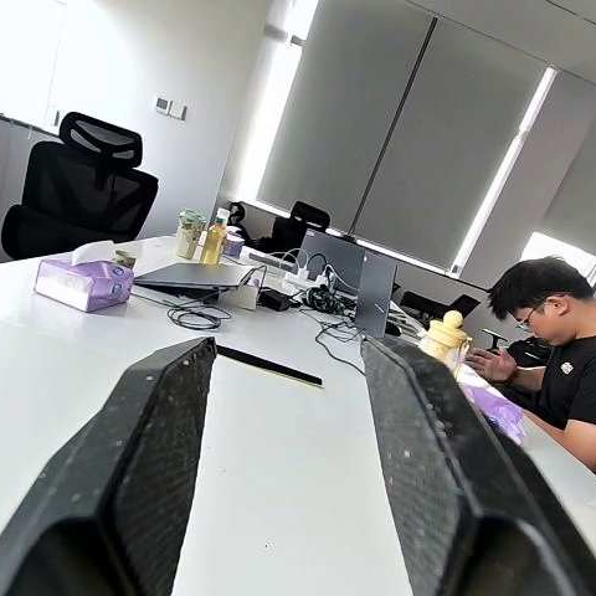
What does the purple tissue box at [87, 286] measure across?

I'd say 7.3 centimeters.

